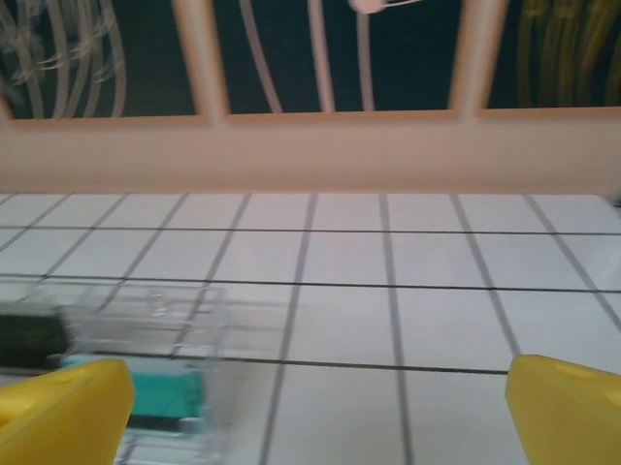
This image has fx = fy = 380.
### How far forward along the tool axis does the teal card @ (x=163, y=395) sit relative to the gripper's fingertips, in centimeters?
10.1cm

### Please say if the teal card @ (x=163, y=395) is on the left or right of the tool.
Left

